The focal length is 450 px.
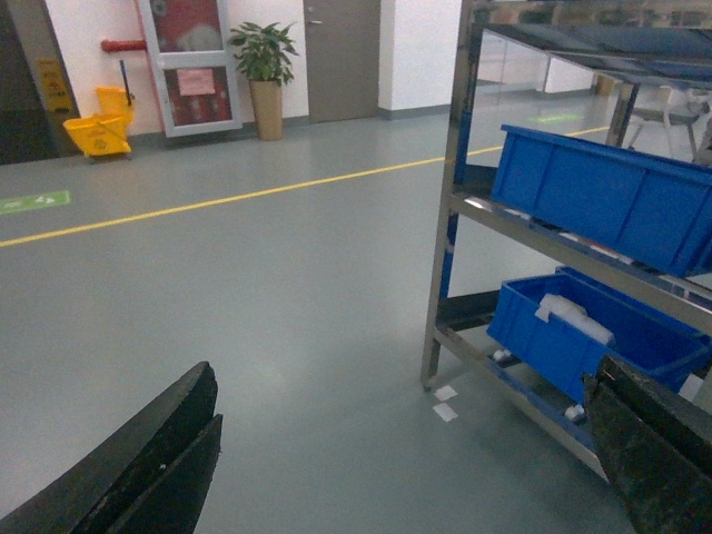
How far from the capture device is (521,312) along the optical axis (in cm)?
119.1

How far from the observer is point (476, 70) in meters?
0.973

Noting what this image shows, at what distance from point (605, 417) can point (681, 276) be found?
32.85 inches

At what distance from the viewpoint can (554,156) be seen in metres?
0.929

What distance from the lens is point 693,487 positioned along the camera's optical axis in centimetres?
7.0

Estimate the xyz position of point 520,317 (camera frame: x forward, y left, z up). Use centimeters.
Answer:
(119.3, -41.1, -10.7)

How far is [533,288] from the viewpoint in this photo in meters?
1.296

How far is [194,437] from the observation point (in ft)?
0.290

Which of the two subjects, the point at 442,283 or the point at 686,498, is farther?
the point at 442,283

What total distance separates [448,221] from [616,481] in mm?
1086

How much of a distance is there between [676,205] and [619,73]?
0.600 meters

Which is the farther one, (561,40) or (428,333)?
(428,333)

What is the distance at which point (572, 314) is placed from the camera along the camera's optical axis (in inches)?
42.90

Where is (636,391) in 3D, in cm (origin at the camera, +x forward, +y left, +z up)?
(8.6, -5.3, -2.2)

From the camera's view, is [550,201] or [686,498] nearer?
[686,498]

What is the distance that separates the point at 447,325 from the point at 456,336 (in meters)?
0.066

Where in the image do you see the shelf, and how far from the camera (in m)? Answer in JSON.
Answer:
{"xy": [451, 224], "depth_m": 1.157}

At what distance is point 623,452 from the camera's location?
0.088m
